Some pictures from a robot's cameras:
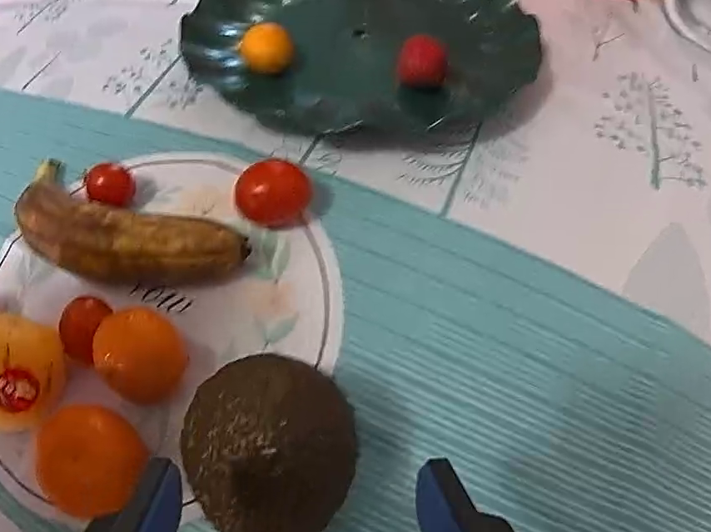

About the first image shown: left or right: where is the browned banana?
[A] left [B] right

[A]

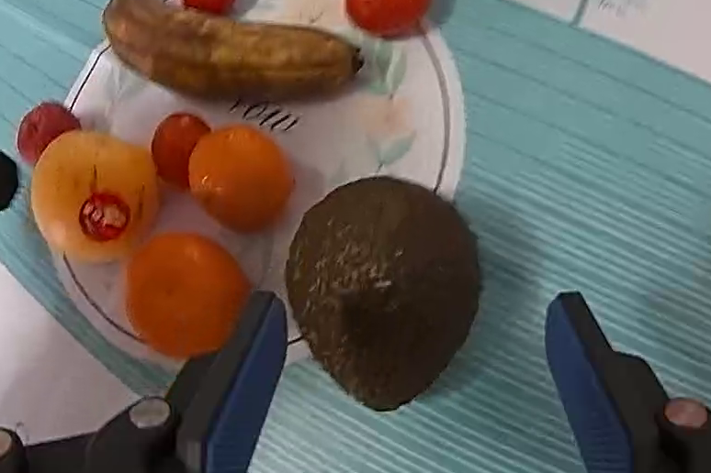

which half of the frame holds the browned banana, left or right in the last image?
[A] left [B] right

[A]

